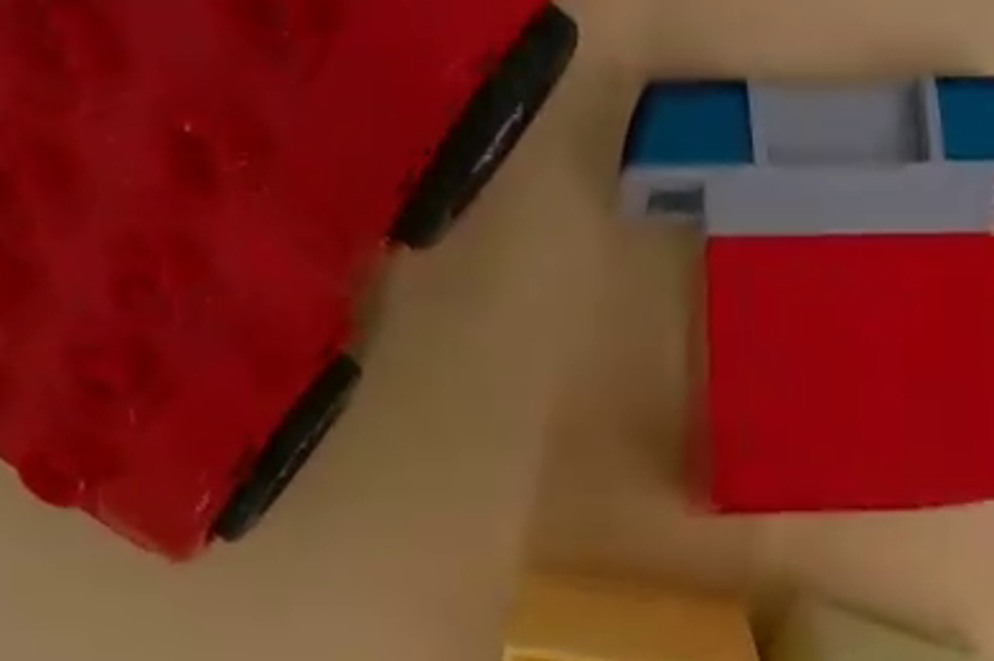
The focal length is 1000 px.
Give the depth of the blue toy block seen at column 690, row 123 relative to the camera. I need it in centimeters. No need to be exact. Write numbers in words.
eleven centimetres
